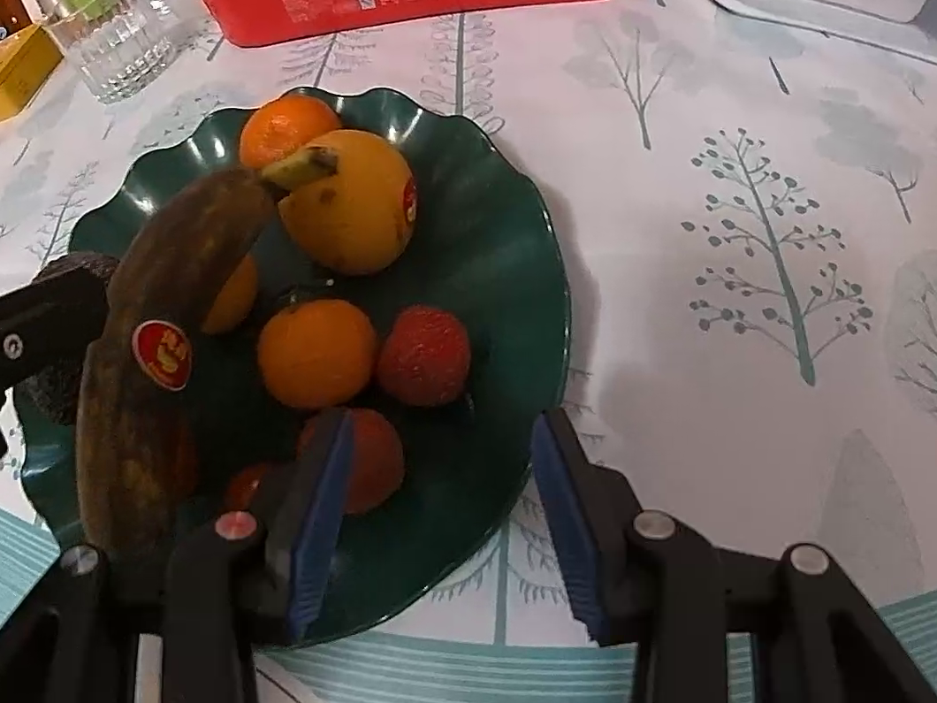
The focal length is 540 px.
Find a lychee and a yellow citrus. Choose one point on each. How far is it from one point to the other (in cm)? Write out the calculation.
Lychee: pixel (423, 356), depth ≈ 16.6 cm
Yellow citrus: pixel (344, 204), depth ≈ 18.2 cm
Difference across the image ≈ 5.7 cm
Depth difference = 18.2 - 16.6 = 1.6 cm
Straight-line distance = √(difference across the image² + depth difference²) = √(5.7² + 1.6²) = 5.9 cm
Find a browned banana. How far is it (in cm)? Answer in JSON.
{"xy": [149, 346], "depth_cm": 14.3}
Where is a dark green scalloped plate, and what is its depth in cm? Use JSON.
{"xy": [494, 240], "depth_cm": 20.0}
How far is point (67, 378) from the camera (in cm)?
16.5
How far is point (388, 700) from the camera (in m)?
0.136
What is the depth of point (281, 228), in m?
0.232
